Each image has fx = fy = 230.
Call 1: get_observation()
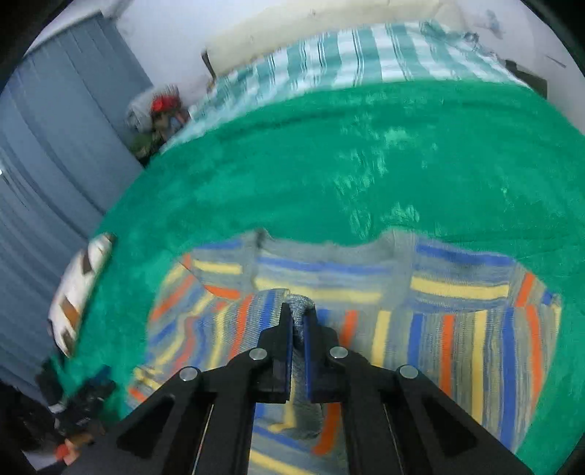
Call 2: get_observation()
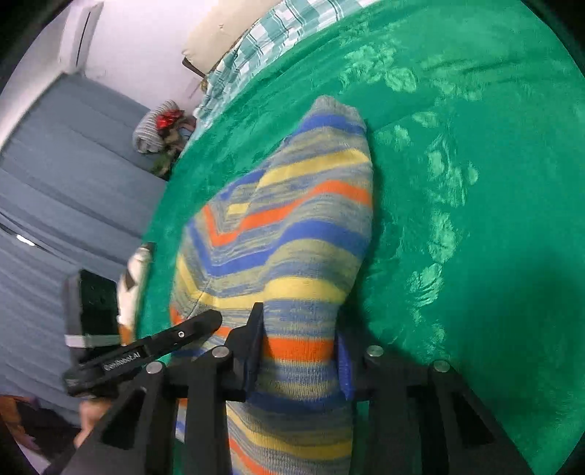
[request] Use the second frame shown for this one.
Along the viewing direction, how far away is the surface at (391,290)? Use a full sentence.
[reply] Along the camera's viewing axis, the surface at (391,290) is 8.7 centimetres out.
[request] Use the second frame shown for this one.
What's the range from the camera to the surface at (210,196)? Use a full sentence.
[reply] The surface at (210,196) lies at roughly 30.0 centimetres from the camera.
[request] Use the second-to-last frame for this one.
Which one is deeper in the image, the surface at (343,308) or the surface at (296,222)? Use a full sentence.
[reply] Of the surface at (296,222) and the surface at (343,308), the one sitting further away is the surface at (296,222).
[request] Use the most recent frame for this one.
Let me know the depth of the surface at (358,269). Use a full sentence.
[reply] The surface at (358,269) appears at a camera distance of 9.7 centimetres.
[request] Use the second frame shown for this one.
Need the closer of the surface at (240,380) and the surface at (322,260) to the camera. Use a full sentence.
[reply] Comparing how far the surface at (240,380) and the surface at (322,260) are from the camera, the nearer is the surface at (240,380).
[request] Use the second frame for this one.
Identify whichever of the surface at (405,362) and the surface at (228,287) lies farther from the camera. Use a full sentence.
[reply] Out of the surface at (405,362) and the surface at (228,287), the one further from the camera is the surface at (228,287).
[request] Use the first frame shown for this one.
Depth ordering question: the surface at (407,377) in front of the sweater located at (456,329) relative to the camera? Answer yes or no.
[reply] yes
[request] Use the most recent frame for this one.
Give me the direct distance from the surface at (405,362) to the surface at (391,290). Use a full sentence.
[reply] A straight line from the surface at (405,362) to the surface at (391,290) would be 3.1 centimetres long.
